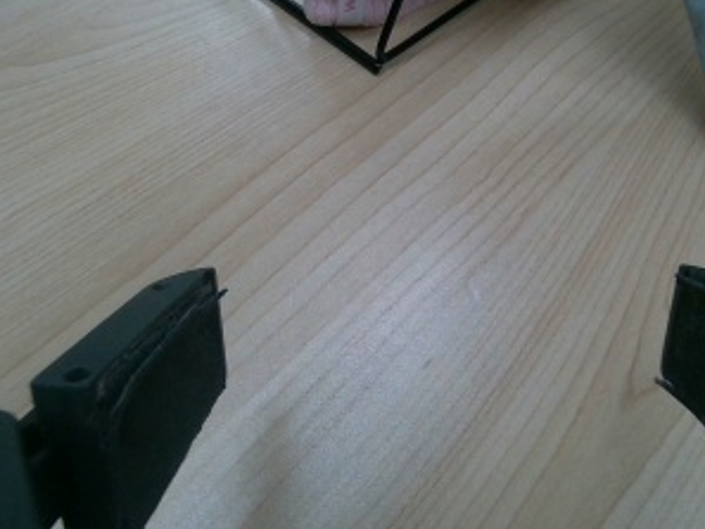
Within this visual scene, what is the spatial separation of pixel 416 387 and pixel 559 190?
0.09 meters

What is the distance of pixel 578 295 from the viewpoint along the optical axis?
15.5 centimetres

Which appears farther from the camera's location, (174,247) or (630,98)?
(630,98)

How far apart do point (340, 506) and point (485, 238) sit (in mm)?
90

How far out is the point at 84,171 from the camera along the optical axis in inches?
6.92

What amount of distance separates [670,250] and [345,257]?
10.7cm

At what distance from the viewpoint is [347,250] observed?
0.532 feet

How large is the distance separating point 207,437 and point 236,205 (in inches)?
2.85

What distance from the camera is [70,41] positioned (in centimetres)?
20.4

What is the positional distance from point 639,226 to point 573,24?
0.335 ft

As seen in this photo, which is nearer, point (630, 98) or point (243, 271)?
point (243, 271)

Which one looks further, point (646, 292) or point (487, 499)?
point (646, 292)

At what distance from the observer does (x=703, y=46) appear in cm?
16.8

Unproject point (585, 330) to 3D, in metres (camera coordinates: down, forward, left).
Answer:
(0.020, 0.149, -0.070)

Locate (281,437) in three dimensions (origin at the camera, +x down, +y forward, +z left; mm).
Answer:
(45, 137, 18)

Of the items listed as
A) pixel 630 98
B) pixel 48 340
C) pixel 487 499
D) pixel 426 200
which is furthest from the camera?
pixel 630 98

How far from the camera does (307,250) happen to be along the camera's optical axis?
16.2cm

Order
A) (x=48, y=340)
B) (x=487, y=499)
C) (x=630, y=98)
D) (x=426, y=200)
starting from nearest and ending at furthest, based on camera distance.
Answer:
(x=487, y=499) → (x=48, y=340) → (x=426, y=200) → (x=630, y=98)

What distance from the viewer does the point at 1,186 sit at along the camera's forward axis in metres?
0.17

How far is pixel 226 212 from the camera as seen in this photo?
16.9 cm

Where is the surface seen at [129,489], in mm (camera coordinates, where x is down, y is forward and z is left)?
(29, 68, 29)

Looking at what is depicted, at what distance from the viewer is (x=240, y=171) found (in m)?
0.18
